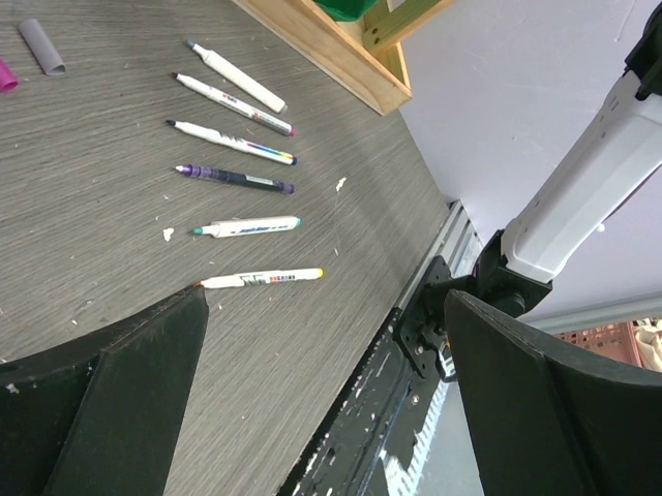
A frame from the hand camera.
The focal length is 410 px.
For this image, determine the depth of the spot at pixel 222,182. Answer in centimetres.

33 centimetres

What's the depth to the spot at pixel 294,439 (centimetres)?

31 centimetres

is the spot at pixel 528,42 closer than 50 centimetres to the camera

no

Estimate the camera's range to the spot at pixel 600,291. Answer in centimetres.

75 centimetres

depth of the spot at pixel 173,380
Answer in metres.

0.12 metres

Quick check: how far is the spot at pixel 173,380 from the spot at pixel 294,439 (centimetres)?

22 centimetres

